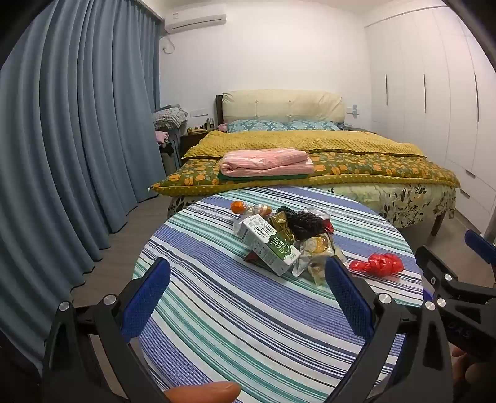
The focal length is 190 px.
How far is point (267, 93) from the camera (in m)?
2.120
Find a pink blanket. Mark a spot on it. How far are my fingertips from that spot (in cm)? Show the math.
Where the fingertips would meet: at (247, 257), depth ≈ 13.1 cm
Pink blanket: at (274, 161), depth ≈ 66.3 cm
Forward = object depth - fingertip depth = 66.3 - 13.1 = 53.2 cm
Right of the fingertips ≈ 9.7 cm
Down from the fingertips ≈ -20.0 cm
Total distance = √(forward² + right² + down²) = √(53.2² + 9.7² + (-20.0)²) = 57.7 cm
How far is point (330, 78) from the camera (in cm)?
207.8
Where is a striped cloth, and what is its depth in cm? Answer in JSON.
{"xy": [229, 319], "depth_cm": 26.4}
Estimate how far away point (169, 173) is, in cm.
213.4
